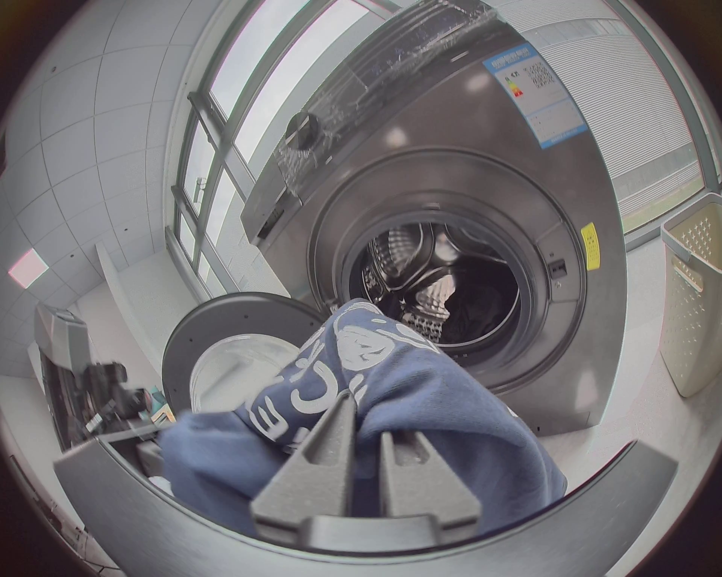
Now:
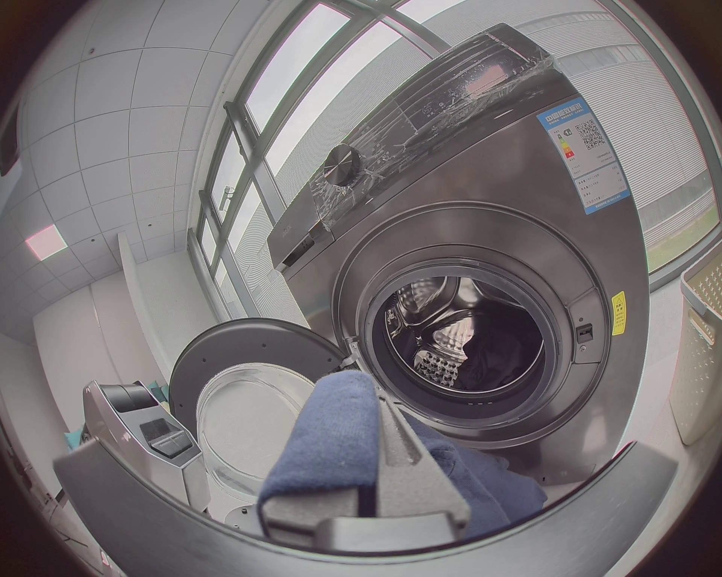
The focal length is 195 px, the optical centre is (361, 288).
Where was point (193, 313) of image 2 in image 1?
[181, 311]
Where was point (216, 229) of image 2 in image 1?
[193, 223]
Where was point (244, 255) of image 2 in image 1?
[225, 247]
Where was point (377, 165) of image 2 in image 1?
[334, 125]
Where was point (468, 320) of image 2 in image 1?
[448, 278]
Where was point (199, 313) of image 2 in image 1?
[188, 310]
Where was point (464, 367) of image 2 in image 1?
[448, 323]
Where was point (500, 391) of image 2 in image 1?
[483, 340]
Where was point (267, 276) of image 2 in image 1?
[252, 265]
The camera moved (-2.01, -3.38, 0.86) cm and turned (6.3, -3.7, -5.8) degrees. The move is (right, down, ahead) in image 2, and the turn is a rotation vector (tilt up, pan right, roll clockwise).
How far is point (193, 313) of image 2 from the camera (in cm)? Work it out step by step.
In image 1: (181, 311)
Lens distortion: too large to triangulate
Depth ≈ 279.8 cm
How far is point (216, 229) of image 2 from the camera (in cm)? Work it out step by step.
In image 1: (193, 223)
Lens distortion: too large to triangulate
Depth ≈ 231.7 cm
